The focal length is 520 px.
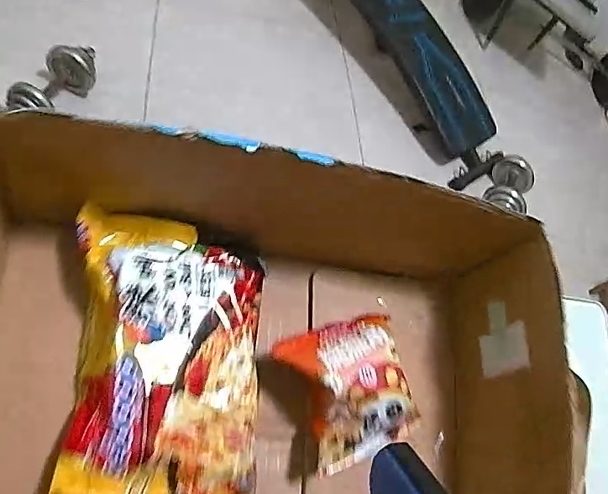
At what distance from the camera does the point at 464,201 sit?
28.4 cm

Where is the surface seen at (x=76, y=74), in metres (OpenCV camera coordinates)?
(-0.529, -0.435, 1.121)

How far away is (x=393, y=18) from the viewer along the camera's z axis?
1478mm

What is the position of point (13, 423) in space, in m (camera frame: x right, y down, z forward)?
(-0.158, 0.098, 0.242)

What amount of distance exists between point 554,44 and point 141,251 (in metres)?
2.721

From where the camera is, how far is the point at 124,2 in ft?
4.484

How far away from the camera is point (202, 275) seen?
0.281 metres

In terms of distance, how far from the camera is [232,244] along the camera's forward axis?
0.318 m

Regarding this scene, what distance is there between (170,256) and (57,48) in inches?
41.69

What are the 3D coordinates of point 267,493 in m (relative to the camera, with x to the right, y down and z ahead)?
(-0.017, 0.147, 0.286)

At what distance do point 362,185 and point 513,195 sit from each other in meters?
1.345

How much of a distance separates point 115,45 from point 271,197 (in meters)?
1.237

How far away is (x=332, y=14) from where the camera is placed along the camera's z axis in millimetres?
1670

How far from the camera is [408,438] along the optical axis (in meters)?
0.336

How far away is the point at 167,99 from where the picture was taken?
1.269 metres

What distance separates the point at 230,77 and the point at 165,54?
19.1cm

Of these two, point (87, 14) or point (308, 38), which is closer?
point (87, 14)

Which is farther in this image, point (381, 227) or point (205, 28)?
point (205, 28)

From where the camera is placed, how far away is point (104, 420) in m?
0.231

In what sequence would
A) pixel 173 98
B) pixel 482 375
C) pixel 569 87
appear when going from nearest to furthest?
pixel 482 375 < pixel 173 98 < pixel 569 87

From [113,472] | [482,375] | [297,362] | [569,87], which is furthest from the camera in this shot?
[569,87]

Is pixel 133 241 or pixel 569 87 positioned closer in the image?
pixel 133 241

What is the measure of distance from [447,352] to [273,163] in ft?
0.689
